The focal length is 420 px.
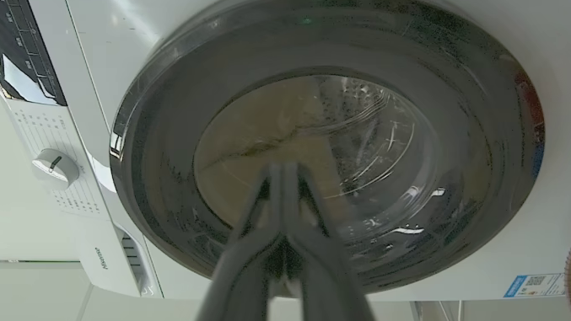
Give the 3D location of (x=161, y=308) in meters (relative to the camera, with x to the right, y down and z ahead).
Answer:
(-0.460, 0.548, 1.547)

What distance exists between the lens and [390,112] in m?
0.518

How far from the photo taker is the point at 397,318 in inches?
58.59

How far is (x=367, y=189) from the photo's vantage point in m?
0.609

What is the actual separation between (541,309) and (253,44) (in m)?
0.856

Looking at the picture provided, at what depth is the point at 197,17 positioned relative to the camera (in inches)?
15.30

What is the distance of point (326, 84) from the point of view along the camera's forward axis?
19.12 inches

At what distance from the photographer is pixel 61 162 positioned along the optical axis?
0.524 meters

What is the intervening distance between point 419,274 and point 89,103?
49.5 centimetres

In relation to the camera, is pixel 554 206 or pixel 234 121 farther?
pixel 554 206

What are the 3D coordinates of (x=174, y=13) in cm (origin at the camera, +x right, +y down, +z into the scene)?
(-10.6, -14.0, 39.2)

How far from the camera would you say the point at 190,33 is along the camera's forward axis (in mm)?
354

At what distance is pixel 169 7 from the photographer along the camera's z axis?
388 mm

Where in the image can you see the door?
(484, 105)

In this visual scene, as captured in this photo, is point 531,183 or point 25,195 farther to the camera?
point 25,195

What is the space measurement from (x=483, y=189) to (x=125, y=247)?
504mm

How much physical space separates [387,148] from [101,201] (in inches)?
15.59
